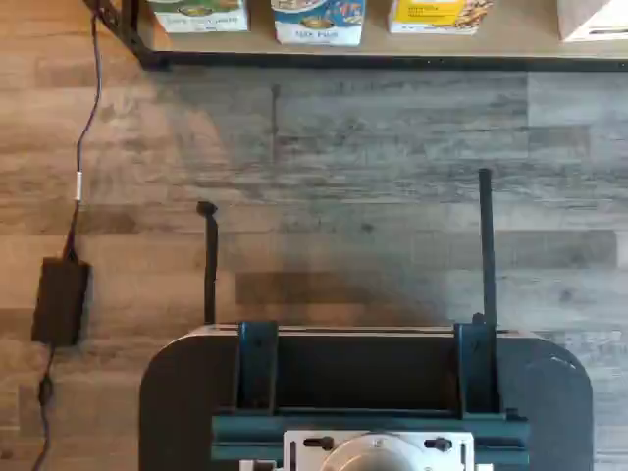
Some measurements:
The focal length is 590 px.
- Where along the depth axis is the grey wood-plank floor seen at (373,177), counting from the camera? Answer in m.
- 1.18m.
- How far back from the lens is the spot at (94,353)? Answer in m.
- 1.22m.
- What depth would a depth sensor at the camera report for the spot at (402,26)? Answer in m.
- 1.08m.
- Say the depth of the spot at (135,393). Answer in m.
- 1.21m.
- Estimate how far from the lens the spot at (153,48) is. Answer in m.
- 1.14m.
